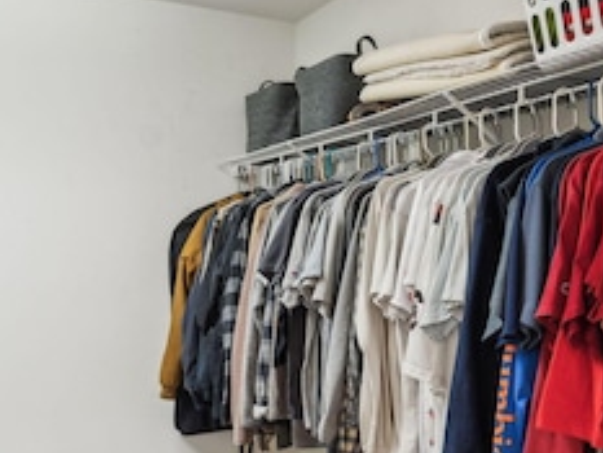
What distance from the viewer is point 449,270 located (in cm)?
147

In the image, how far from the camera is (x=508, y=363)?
4.27 feet

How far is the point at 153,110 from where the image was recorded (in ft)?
9.62

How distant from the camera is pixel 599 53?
144cm

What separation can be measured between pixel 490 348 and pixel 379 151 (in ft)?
3.46

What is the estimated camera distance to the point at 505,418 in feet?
4.19

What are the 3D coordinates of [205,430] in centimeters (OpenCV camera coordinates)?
(-36, 77, 268)

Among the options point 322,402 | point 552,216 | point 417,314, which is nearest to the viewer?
point 552,216

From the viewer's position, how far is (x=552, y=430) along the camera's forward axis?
1174 millimetres

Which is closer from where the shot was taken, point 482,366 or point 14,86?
point 482,366

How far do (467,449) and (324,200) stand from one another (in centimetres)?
86

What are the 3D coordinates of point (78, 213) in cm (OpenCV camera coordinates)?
(-86, -5, 278)

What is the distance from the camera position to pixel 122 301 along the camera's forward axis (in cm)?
285

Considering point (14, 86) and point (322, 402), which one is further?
point (14, 86)

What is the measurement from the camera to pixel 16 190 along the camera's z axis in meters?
2.67

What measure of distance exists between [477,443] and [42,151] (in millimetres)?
2005

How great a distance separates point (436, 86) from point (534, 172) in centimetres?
61

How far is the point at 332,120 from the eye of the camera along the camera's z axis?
234 cm

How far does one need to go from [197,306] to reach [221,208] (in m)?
0.43

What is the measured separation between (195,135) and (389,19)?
94cm

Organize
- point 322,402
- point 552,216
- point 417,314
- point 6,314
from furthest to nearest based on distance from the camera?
point 6,314 → point 322,402 → point 417,314 → point 552,216

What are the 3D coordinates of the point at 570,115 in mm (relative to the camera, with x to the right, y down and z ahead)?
(689, -283, 1891)

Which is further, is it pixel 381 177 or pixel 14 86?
pixel 14 86
